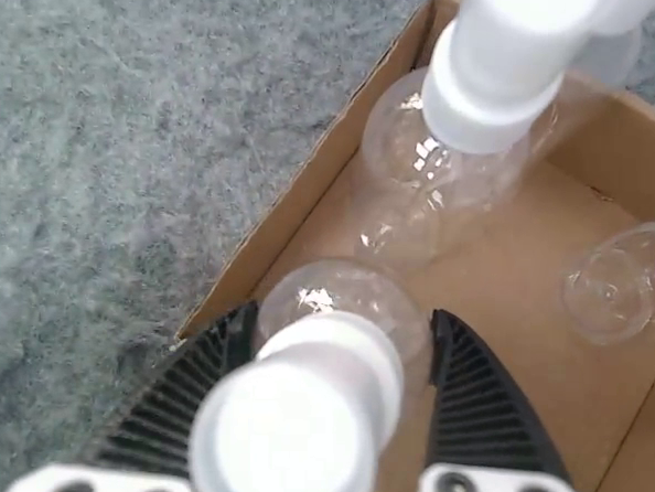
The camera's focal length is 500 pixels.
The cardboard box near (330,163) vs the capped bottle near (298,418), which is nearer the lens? the capped bottle
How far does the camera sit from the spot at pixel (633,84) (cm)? 23.5 cm
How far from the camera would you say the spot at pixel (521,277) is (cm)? 20.5 cm
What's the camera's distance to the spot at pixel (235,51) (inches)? 9.1 in
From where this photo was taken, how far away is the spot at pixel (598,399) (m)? 0.193 m
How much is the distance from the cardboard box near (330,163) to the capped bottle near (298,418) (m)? 0.139 m
